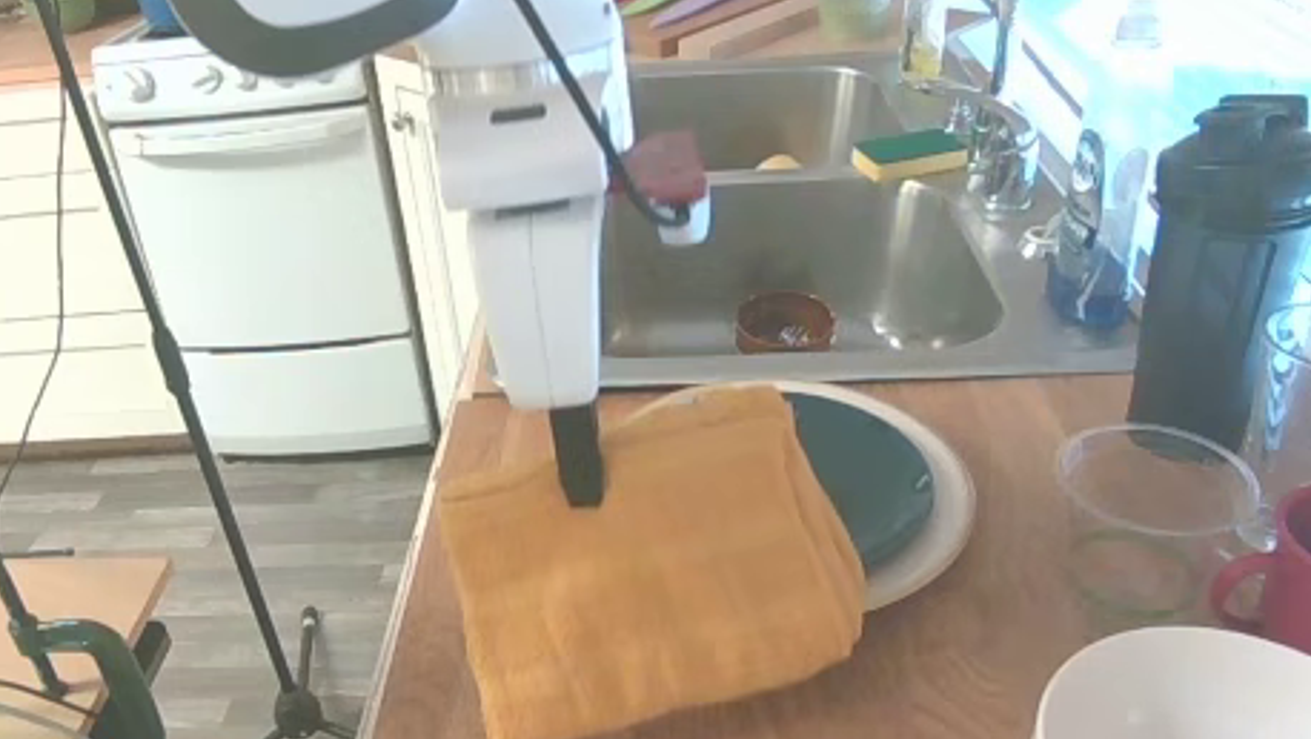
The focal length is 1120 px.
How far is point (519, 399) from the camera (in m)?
0.443
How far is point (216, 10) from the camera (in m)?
0.410
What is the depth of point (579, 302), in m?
0.424
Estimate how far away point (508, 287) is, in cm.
42.5
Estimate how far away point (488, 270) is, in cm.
42.5
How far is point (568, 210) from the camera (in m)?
0.429
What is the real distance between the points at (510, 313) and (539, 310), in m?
0.011
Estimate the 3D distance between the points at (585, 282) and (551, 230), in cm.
2.4
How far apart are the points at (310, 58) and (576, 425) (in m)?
0.212
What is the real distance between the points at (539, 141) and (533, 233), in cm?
3.5
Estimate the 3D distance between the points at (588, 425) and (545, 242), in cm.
13.8
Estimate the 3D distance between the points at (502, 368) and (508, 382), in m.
0.006
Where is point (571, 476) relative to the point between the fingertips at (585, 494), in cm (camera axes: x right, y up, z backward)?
-0.8, 1.0, 1.6
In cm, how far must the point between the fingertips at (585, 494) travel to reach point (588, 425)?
5.0
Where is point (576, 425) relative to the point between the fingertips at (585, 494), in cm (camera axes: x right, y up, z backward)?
-0.6, 3.6, 3.4
